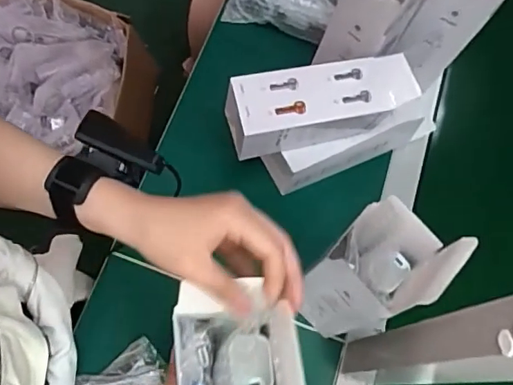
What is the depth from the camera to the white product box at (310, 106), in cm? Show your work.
Edge pixels: (227, 121), (418, 83)
Real span across the view ≈ 22.1 cm
Span in pixels = √((418 − 227)² + (121 − 83)²) = 195 px
Focal length ≈ 500 px
Distance = focal length × real span ÷ span in pixels = 500 × 22.1 ÷ 195 = 56.7 cm
